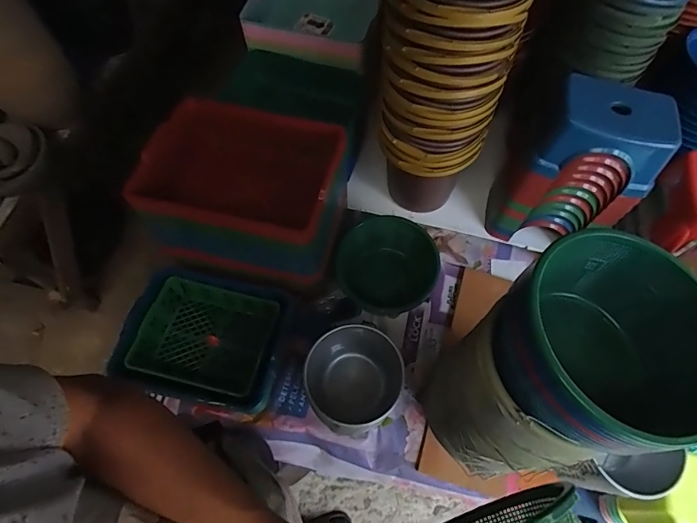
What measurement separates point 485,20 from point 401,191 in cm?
50.9

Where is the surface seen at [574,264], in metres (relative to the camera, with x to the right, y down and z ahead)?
(0.305, 0.004, 0.543)

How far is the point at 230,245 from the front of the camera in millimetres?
869

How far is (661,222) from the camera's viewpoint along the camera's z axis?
40.74 inches

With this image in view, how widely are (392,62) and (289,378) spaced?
737 mm

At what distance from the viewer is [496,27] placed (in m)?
0.698

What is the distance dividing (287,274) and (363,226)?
248mm

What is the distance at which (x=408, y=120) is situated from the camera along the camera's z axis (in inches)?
35.06

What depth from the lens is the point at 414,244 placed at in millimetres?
1054

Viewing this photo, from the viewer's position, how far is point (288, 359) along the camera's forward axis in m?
1.052

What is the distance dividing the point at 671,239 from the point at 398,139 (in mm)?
735

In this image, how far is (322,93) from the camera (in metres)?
1.128

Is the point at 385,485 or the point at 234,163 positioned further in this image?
the point at 385,485

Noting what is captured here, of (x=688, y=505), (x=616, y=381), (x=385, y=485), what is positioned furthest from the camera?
(x=385, y=485)

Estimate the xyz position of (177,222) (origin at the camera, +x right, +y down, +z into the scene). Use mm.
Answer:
(-322, -75, 835)

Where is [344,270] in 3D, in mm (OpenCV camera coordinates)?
(-6, 22, 1081)

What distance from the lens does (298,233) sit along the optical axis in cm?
82.2

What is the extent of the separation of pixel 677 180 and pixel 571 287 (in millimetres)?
730

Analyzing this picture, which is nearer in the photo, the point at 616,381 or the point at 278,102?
the point at 616,381

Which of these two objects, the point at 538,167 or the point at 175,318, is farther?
the point at 175,318

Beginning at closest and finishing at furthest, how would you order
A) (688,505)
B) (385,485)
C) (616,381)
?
(616,381) < (688,505) < (385,485)

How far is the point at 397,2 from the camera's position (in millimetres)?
724

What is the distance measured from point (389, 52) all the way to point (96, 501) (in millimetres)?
797
